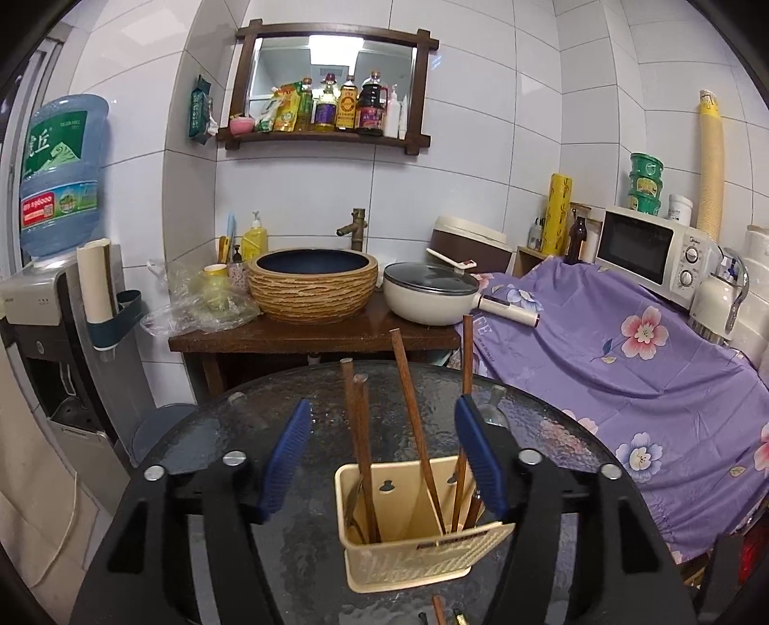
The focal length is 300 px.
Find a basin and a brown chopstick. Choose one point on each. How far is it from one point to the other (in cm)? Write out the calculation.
Basin: pixel (303, 285), depth ≈ 68.3 cm
Brown chopstick: pixel (412, 408), depth ≈ 20.5 cm
Difference in the image plane ≈ 26.3 cm
Depth difference = 68.3 - 20.5 = 47.8 cm
Distance = √(difference in the image plane² + depth difference²) = √(26.3² + 47.8²) = 54.6 cm
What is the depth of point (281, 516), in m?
0.29
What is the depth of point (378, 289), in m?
1.04
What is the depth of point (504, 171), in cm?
108.4
